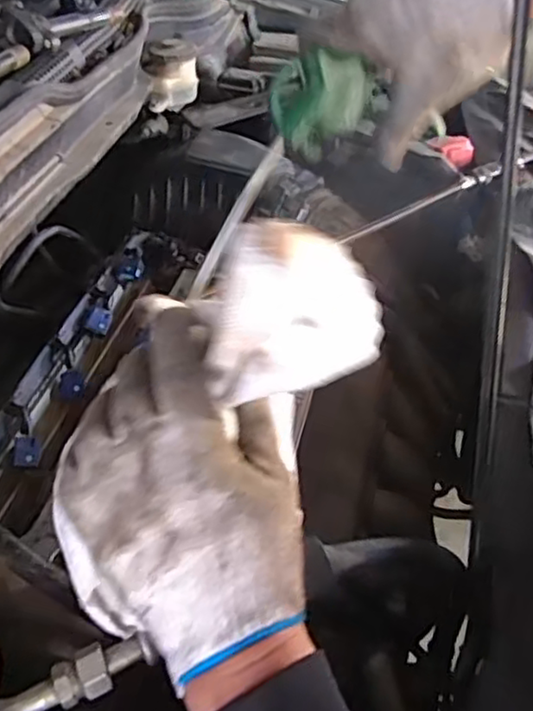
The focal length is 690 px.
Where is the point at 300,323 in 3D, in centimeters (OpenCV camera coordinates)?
(1.7, -1.7, 34.2)

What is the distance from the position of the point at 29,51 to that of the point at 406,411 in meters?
0.59

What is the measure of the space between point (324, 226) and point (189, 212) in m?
0.20

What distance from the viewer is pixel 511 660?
1.496 feet

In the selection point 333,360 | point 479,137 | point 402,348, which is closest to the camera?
point 333,360

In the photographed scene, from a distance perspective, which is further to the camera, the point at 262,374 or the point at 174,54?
the point at 174,54

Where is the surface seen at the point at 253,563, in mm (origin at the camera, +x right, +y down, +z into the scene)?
(-6, 99, 341)

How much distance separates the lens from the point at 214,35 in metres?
1.15

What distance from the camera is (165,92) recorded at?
1034mm

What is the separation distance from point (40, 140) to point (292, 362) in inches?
19.73

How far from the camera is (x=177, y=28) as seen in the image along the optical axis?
3.469 feet

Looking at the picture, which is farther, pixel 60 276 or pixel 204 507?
pixel 60 276

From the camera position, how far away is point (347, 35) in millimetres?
387

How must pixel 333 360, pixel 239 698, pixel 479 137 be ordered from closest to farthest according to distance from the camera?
pixel 239 698, pixel 333 360, pixel 479 137

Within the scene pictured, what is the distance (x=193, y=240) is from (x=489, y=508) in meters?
0.61

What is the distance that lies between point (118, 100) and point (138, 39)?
0.09 m

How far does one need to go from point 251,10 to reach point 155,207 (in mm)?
504

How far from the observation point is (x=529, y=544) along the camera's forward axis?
49.9 cm

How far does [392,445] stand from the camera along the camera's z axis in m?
0.75

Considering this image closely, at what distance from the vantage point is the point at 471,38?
369 mm

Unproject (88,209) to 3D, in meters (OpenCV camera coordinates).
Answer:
(-0.290, -0.242, 1.123)

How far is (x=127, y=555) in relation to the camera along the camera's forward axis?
34.7cm
